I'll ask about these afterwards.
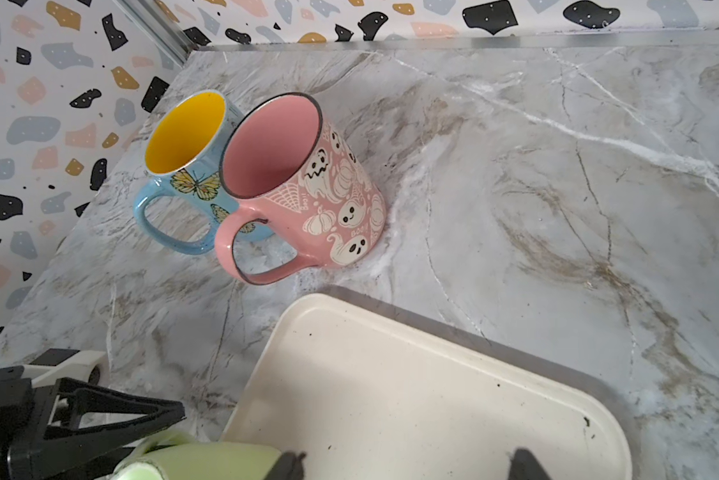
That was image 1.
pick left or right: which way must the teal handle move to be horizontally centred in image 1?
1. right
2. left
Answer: 1.
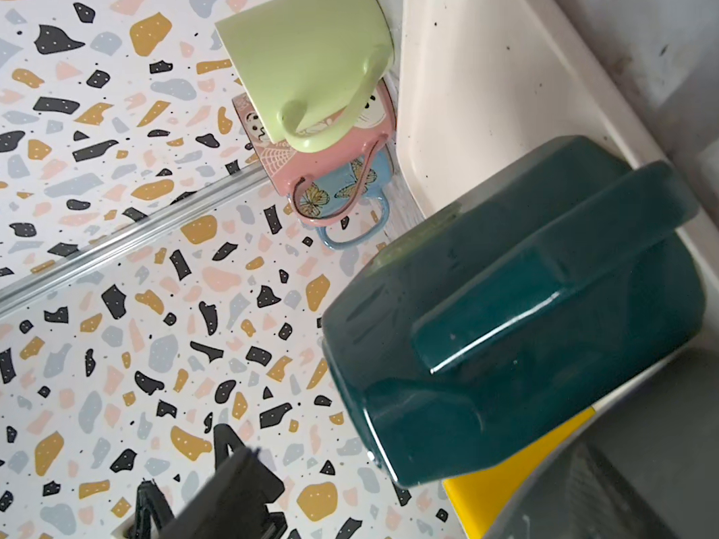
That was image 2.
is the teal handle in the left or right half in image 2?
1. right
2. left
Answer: 1.
